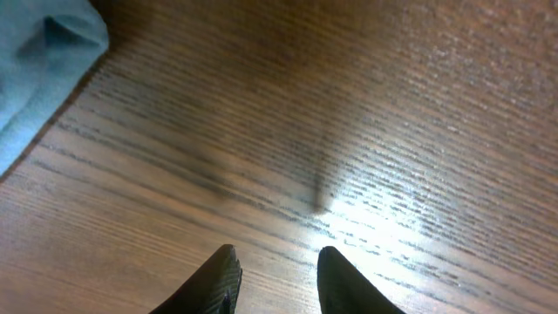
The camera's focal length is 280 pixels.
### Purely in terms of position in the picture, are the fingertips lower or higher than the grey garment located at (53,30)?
Lower

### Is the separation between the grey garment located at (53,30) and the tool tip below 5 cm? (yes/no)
No

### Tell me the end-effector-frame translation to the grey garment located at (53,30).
6.3 cm left / 7.1 cm up / 1.4 cm forward

